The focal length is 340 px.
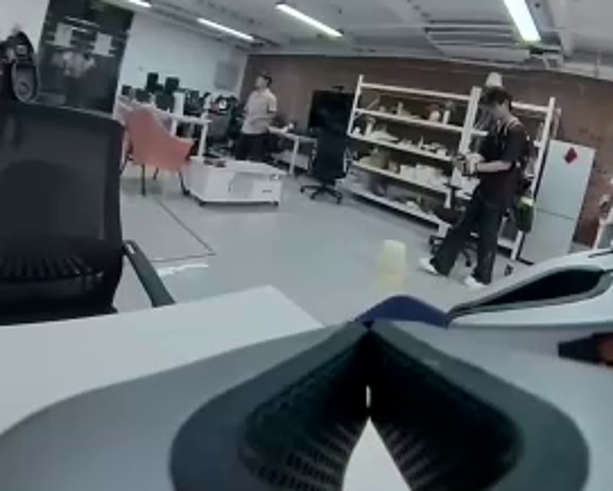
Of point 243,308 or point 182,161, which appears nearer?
point 243,308

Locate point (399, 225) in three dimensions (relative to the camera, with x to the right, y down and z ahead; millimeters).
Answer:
(1169, -235, 4251)

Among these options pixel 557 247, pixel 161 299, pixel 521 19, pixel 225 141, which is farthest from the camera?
pixel 225 141

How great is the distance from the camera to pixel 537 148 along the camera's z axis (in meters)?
3.350

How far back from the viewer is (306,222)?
3734mm

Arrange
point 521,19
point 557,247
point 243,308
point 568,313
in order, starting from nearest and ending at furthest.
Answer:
1. point 568,313
2. point 243,308
3. point 521,19
4. point 557,247

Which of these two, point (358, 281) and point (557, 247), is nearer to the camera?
point (358, 281)

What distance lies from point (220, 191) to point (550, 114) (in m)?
3.864

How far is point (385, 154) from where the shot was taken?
4.825 m

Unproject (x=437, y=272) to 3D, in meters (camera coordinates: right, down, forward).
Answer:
(1.187, 0.282, 3.043)

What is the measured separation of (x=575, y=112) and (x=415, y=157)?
2295 mm

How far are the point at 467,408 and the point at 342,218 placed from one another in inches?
160.96

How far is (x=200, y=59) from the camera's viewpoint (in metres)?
5.072

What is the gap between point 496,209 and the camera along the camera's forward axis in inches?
103.66

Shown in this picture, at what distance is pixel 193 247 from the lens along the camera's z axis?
102.31 inches

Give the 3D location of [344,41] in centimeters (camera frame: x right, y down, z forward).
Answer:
(55.9, -325.8, 481.8)

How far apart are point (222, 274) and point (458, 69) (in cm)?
415.5

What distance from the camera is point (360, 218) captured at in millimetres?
4248

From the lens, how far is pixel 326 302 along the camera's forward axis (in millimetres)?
2261

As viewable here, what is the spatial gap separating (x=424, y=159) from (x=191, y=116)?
3.487m

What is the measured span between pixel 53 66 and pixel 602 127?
314.97 inches

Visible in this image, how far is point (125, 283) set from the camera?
193.3 centimetres

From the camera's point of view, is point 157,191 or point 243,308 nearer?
point 243,308
